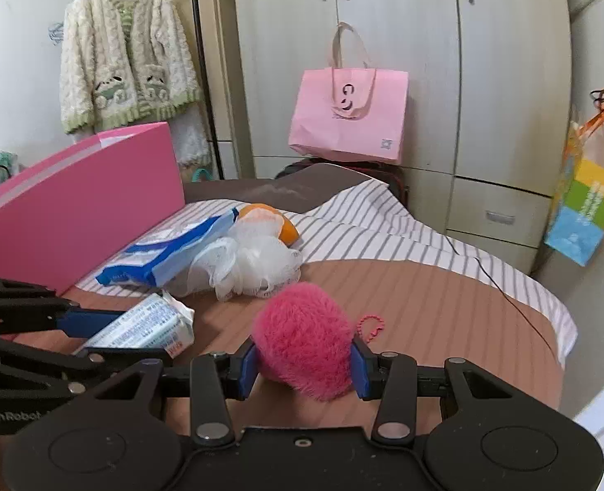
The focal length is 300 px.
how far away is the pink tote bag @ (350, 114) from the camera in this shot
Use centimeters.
70.6 centimetres.
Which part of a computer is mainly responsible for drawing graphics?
The graphics card (GPU)
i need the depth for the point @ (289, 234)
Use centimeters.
23.6 centimetres.
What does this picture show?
A black robotic gripper with blue-tipped jaws is at a fluffy pink pompom on a brown surface, with other small items, a second gripper and some wardrobe doors nearby.
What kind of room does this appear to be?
It looks like a room in a home, with pale cabinets and clothes hanging up.
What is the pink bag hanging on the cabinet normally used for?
Carrying things
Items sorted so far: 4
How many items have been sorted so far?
4 items have been sorted so far.
